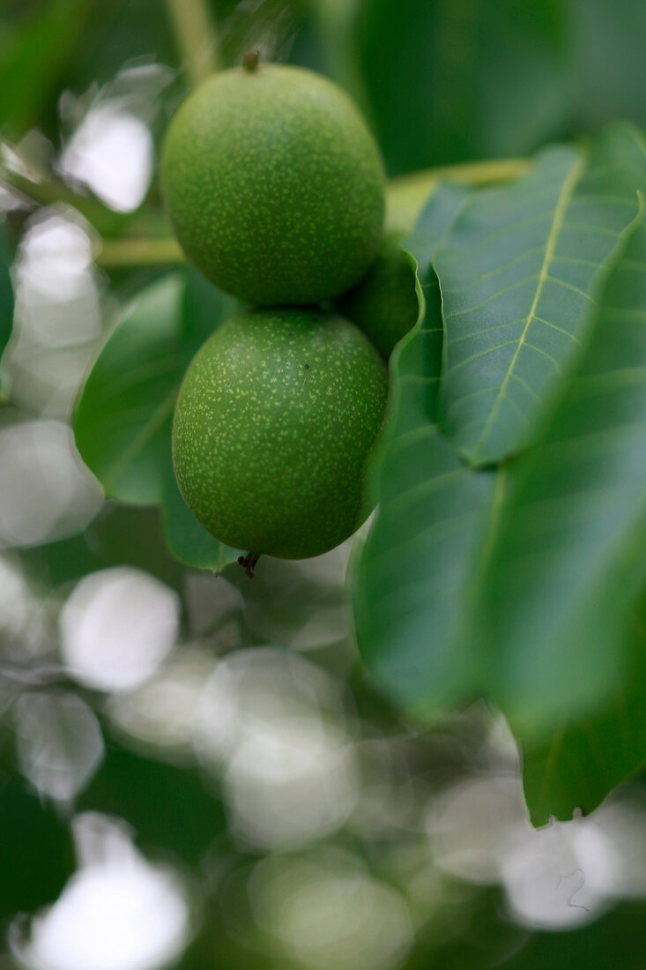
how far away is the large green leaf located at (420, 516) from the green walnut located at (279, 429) Close to 5 centimeters.
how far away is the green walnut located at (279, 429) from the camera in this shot I'd say 26 centimeters.
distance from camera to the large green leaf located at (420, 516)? It's about 22 centimeters away.
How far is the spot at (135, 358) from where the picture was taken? The spot at (135, 358) sits about 35 centimeters away.
